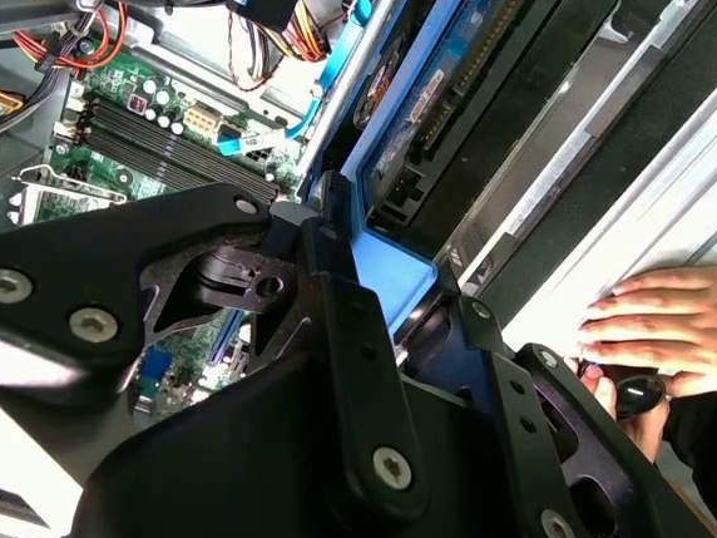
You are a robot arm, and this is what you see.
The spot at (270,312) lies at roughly 11.4 cm from the camera.
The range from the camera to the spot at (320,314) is 8.9 cm.
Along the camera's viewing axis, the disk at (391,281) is 14.0 cm out.
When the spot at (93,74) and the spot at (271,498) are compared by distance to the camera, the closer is the spot at (271,498).
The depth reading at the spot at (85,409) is 6.6 cm.
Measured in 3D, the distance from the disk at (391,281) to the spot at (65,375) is 9.2 cm.
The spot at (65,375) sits 6.1 cm from the camera.
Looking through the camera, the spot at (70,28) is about 27.3 cm away.
